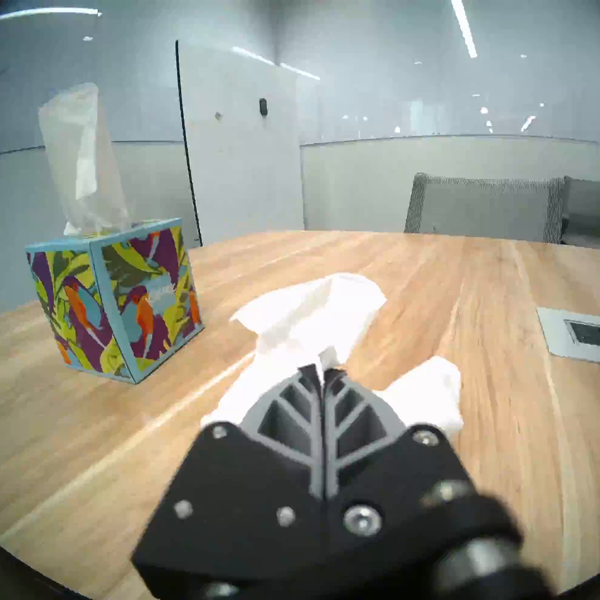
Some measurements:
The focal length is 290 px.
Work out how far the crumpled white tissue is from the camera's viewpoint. approximately 150 millimetres
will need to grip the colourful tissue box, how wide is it approximately 149 millimetres
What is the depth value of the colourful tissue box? approximately 222 millimetres
